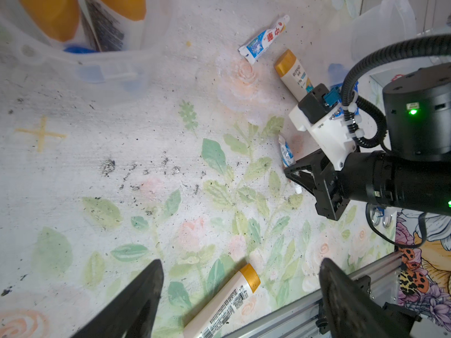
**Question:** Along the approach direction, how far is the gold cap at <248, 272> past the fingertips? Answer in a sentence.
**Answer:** The axial distance from the jaws to the gold cap at <248, 272> is 12.4 cm.

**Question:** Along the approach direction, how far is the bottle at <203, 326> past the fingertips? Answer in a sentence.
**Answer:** The axial distance from the jaws to the bottle at <203, 326> is 6.7 cm.

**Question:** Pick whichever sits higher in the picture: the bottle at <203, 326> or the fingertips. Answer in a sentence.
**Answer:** The fingertips are higher in the picture.

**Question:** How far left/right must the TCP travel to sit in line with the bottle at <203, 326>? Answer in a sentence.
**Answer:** The left/right gap between the gripper fingers and the bottle at <203, 326> measures 5.2 cm left.

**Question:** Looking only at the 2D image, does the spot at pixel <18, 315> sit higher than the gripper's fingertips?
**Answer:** No.

